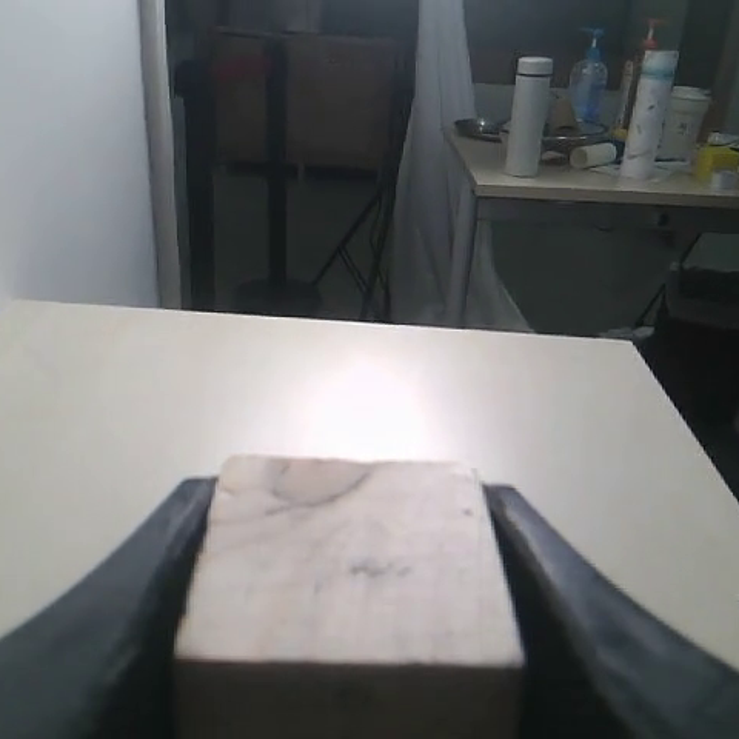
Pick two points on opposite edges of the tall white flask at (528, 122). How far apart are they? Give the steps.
True size: about 23.0 cm
Opposite edges: (522, 175), (536, 57)
Size in the image = sqrt((536 - 522)^2 + (175 - 57)^2) = 119 px
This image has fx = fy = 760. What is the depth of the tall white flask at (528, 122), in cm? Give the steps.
Distance from the camera = focal length * true size / size in the image = 760 * 23.0 / 119 = 146.9 cm
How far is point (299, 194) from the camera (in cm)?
361.2
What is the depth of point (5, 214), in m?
0.830
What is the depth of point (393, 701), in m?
0.063
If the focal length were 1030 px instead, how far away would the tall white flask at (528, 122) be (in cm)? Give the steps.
Distance from the camera = focal length * true size / size in the image = 1030 * 23.0 / 119 = 199.1 cm
